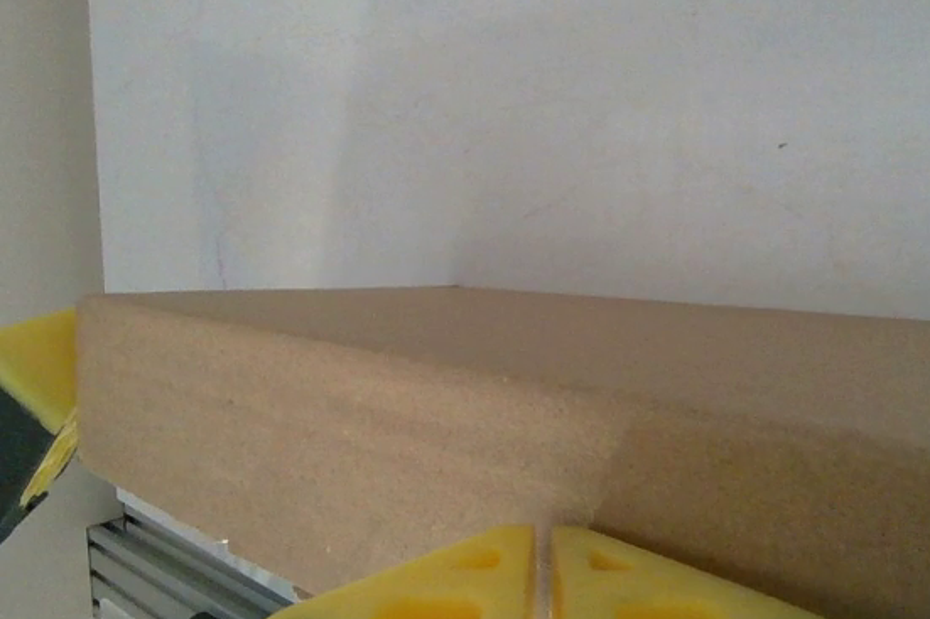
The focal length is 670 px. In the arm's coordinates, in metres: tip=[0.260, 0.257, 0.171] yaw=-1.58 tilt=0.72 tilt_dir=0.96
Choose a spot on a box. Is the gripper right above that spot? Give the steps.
Box: at (507, 422)
Where the gripper would land: (825, 387)
Error right in the picture ~ -0.012 m
Error up in the picture ~ 0.017 m (as if seen from straight overhead; perspective puts the point's pixel below the landing spot)
Picture right, in the arm's axes = (cos(yaw), sin(yaw)) = (cos(-1.58), sin(-1.58)) = (-0.009, -1.000)
Picture up, in the arm's axes = (-sin(yaw), cos(yaw)) = (1.000, -0.009)
Move = error right * picture right + error up * picture up = -0.012 * (-0.009, -1.000) + 0.017 * (1.000, -0.009) = (0.017, 0.012) m
Goal = tip + move = (0.260, 0.257) + (0.017, 0.012) = (0.277, 0.269) m
Length of the move = sqrt(0.017**2 + 0.012**2) = 0.021 m
Lined up (within 0.02 m)? 0.021 >= 0.02, so no
